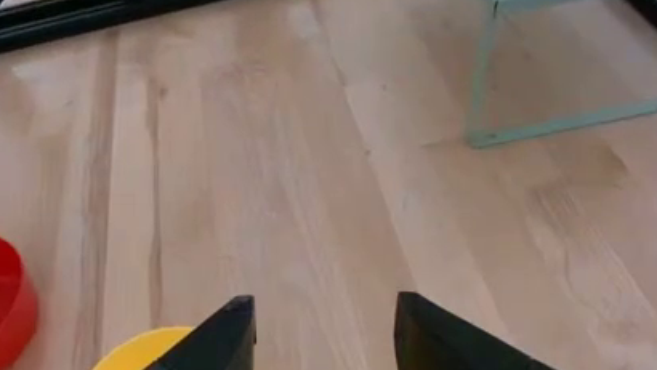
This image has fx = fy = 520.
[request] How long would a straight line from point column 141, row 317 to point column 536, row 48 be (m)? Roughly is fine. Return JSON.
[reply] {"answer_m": 0.44}
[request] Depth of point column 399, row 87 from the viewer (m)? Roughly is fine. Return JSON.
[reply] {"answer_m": 0.52}
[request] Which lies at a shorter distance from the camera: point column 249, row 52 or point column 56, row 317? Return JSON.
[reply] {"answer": "point column 56, row 317"}
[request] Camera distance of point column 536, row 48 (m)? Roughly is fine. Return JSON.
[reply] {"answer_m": 0.54}
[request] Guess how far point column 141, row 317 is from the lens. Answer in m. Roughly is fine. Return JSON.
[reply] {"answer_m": 0.37}
